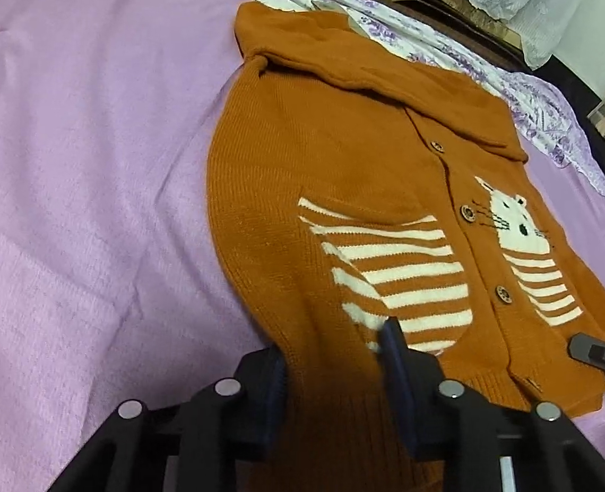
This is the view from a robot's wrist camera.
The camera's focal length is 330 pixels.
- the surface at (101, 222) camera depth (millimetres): 119
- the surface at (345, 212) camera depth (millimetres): 150
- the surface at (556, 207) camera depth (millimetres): 292
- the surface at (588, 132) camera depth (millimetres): 552
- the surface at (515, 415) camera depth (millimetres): 61
